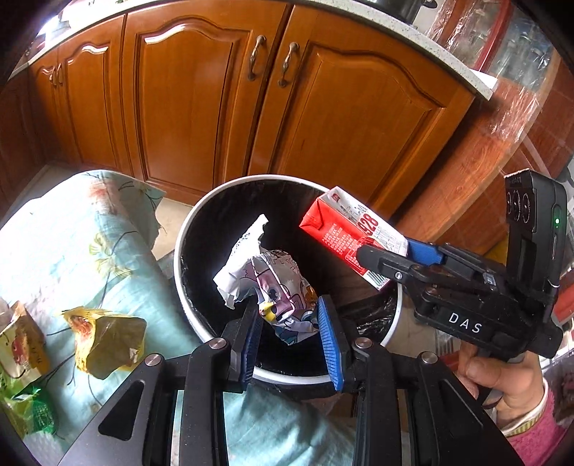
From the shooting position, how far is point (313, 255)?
0.28m

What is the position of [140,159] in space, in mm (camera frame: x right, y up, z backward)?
(-506, 288, -595)

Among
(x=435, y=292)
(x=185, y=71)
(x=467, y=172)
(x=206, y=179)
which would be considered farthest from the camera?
(x=206, y=179)

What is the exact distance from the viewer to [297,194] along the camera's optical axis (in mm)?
240

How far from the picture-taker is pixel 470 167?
408mm

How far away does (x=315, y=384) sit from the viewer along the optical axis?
0.13m

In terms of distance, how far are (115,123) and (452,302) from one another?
0.87 m

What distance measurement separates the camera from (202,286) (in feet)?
0.53

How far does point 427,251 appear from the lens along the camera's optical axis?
169 millimetres

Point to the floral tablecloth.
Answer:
(54,233)

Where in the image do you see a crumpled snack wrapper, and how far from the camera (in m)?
(276, 287), 0.118 m

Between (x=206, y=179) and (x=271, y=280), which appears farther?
(x=206, y=179)

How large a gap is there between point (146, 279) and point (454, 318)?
225 millimetres

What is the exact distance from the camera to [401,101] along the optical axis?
36.5 centimetres

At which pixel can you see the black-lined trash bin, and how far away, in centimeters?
(187,229), 16.5 centimeters

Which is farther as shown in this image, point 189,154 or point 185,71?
point 189,154

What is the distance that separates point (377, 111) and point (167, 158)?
23.71 inches

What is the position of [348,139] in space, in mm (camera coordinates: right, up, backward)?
(137, 247, -476)

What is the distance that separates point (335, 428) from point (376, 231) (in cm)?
18.2

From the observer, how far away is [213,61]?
34.9 cm
